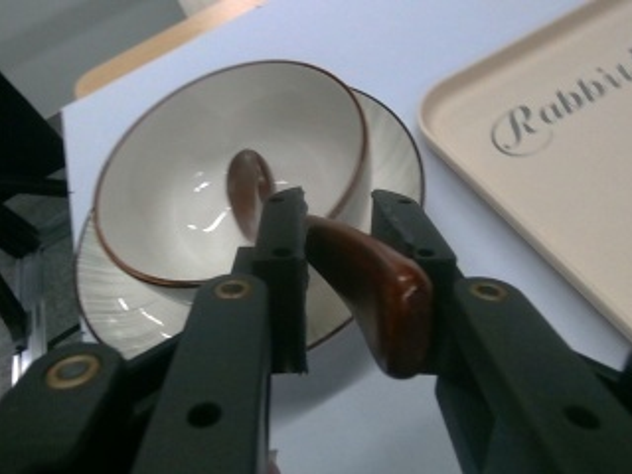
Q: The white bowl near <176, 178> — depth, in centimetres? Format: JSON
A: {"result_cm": 21.0}
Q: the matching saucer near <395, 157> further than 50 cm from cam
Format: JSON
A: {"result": false}
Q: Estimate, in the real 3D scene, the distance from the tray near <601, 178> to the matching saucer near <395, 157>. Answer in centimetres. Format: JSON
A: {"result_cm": 9.4}
